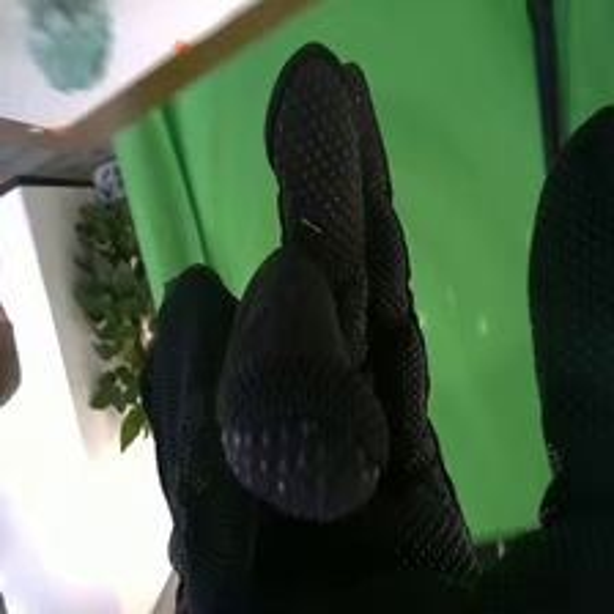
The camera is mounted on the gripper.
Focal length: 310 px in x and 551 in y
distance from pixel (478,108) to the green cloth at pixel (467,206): 182 millimeters
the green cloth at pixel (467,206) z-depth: 1065 millimeters
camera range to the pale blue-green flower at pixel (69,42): 185 millimeters
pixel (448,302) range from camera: 1114 millimeters
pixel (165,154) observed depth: 1258 millimeters
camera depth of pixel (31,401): 2340 millimeters
